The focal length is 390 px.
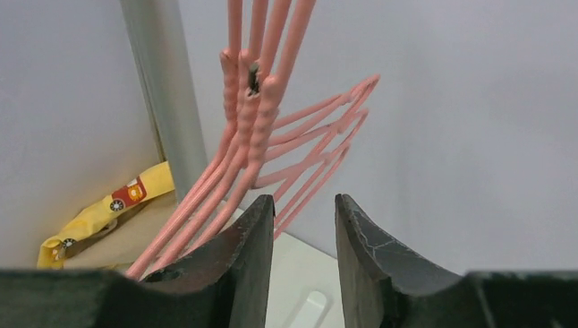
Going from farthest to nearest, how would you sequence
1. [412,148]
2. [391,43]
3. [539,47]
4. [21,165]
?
[21,165], [412,148], [391,43], [539,47]

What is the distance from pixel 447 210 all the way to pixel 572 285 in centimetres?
47.5

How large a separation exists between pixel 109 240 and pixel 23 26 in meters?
0.32

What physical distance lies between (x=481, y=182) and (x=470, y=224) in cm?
6.6

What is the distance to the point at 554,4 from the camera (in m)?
0.30

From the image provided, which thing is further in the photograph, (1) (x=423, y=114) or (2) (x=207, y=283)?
(1) (x=423, y=114)

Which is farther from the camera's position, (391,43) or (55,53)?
(55,53)

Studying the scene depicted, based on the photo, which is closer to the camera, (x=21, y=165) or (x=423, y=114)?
(x=423, y=114)

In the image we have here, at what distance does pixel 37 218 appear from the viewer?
58.2cm

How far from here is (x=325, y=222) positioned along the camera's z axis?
2.033 feet

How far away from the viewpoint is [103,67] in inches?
22.58

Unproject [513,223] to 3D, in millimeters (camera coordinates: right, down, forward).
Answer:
(257, 68, 430)

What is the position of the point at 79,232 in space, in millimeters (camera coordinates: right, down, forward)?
(-308, 101, 585)

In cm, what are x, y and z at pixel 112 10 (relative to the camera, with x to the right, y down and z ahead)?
(-24.9, -21.7, 55.2)

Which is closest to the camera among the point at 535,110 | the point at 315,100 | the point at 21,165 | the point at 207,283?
the point at 207,283

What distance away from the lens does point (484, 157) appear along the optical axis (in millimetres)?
408

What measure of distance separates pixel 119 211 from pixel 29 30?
275 millimetres

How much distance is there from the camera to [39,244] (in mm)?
603

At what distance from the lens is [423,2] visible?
1.189 feet

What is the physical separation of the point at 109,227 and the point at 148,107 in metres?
0.20

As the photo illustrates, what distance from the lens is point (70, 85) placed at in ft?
1.79

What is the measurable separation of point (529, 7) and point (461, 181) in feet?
0.65

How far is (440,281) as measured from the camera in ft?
0.23
